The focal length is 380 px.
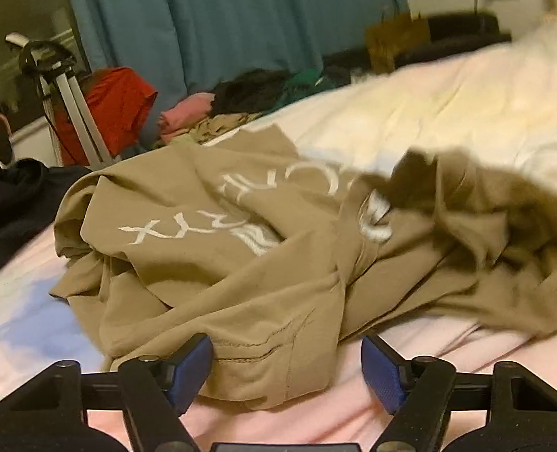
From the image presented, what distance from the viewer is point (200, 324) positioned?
0.17m

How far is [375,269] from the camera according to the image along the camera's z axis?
7.61 inches

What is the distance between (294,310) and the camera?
176 mm

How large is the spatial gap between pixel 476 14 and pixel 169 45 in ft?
4.31

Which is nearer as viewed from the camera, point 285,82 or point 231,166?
point 231,166

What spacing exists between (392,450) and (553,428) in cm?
3.5

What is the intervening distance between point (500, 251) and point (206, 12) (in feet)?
5.26

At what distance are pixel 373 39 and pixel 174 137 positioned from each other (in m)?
0.97

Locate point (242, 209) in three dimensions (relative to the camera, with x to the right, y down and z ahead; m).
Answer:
(-0.027, -0.013, 0.279)

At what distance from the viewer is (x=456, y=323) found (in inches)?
6.53

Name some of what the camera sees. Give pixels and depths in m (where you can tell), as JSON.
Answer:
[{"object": "bed", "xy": [461, 111], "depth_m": 0.473}, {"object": "tan T-shirt", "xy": [263, 242]}]

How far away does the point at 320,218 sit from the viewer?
0.24m

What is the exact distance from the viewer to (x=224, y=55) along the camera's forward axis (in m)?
1.51

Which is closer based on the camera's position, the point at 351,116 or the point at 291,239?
the point at 291,239

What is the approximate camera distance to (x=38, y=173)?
0.50 meters

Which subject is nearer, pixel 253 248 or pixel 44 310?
pixel 253 248

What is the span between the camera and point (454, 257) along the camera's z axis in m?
0.19

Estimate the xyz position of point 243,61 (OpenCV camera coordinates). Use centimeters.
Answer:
(-15.6, -73.2, 155.2)
